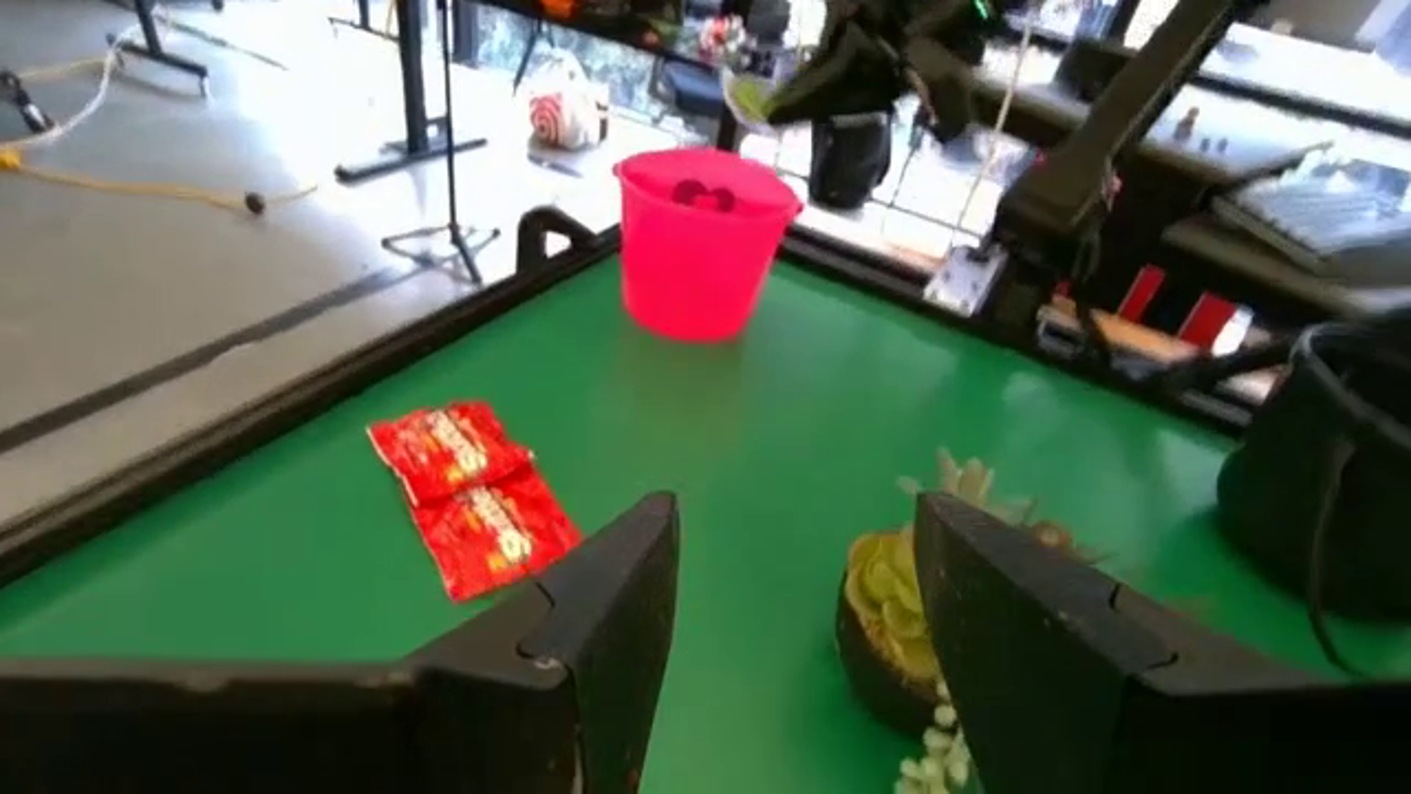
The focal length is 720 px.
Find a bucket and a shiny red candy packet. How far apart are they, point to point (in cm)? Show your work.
Bucket: at (677, 228), depth ≈ 51.7 cm
Shiny red candy packet: at (448, 451), depth ≈ 41.9 cm
Gap across the image ≈ 20.2 cm
Depth gap = 51.7 − 41.9 = 9.8 cm
Total distance = √(gap across the image² + depth gap²) = √(20.2² + 9.8²) = 22.5 cm
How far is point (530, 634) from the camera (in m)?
0.07
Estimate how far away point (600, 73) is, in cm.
338.0
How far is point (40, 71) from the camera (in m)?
2.83
